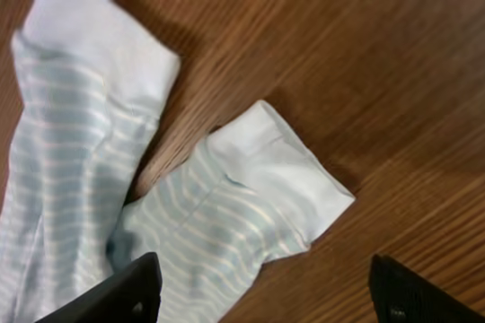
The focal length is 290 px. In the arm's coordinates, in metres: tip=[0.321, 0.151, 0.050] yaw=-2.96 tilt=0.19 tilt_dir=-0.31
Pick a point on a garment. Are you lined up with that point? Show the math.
Garment: at (240, 209)
Where the gripper would land: (291, 192)
Gap right in the picture ≈ -0.028 m
Gap up in the picture ≈ -0.013 m
Picture right, in the arm's axes = (cos(yaw), sin(yaw)) = (cos(-2.96), sin(-2.96)) = (-0.984, -0.181)
Picture up, in the arm's axes = (-sin(yaw), cos(yaw)) = (0.181, -0.984)
Move = gap right * picture right + gap up * picture up = -0.028 * (-0.984, -0.181) + (-0.013) * (0.181, -0.984) = (0.025, 0.018) m
New position = tip + move = (0.321, 0.151) + (0.025, 0.018) = (0.346, 0.169) m
Distance to move = sqrt(0.025^2 + 0.018^2) = 0.031 m
Lined up (within 0.02 m)? 0.031 >= 0.02, so no
